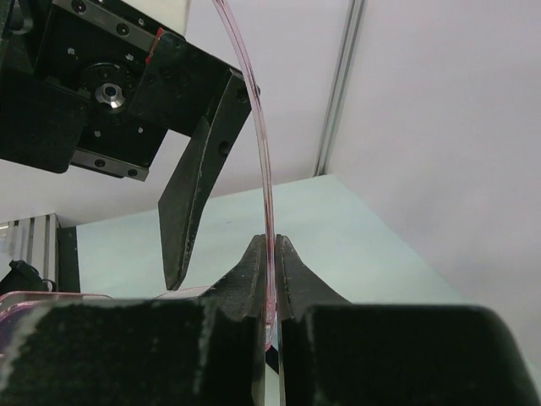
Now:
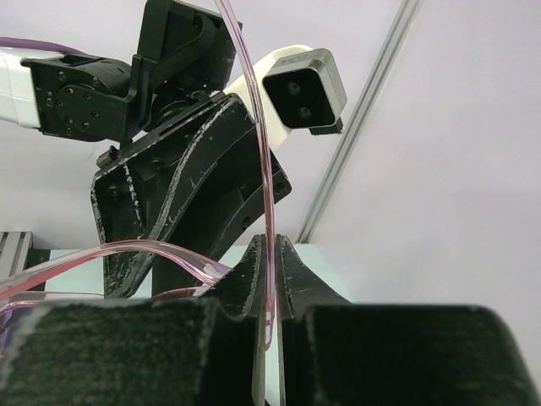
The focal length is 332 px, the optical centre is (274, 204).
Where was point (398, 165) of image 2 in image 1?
[403, 66]
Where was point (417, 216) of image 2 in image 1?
[432, 117]
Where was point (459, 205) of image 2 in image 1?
[476, 93]
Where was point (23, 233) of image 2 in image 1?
[47, 216]
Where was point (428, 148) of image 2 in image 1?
[433, 37]
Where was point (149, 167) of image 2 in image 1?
moved
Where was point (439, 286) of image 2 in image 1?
[465, 185]
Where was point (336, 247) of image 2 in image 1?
[354, 171]
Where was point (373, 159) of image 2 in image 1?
[376, 67]
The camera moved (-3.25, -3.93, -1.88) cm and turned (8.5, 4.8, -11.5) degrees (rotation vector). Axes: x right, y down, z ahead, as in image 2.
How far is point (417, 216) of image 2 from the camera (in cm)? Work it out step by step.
In image 1: (432, 117)
Lens distortion: small
Without the rotation = (432, 117) rotated by (-8.5, -4.8, 11.5) degrees = (405, 198)
Disparity in y = 198 − 216 = -18 px
Pixels from centre = 198 − 204 = -6 px
Depth = (focal length × move down − pixels from centre × move ahead) / disparity = (332 × (-3.93) − (-6) × (-1.88)) / (-18) = (-1304.76 − 11.28) / (-18) = -1316.04 / (-18) = 73.1 cm
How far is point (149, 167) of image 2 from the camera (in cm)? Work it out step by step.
In image 1: it moved, so can't triangulate
Depth by eye ≈ 19.3 cm
